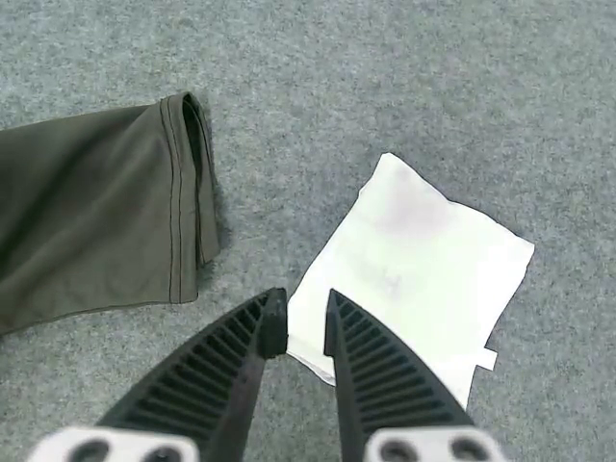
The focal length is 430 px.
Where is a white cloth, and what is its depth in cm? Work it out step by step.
Pixel: (422, 260)
Edges: (325, 246), (495, 355)
Apparent size = sqrt((495 - 325)**2 + (355 - 246)**2) = 202 px
Physical size ~ 15.0 cm
Distance = focal length * physical size / apparent size = 430 * 15.0 / 202 = 31.9 cm
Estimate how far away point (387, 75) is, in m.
0.38
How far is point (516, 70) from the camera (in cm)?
40.1
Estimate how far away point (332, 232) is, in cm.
34.6
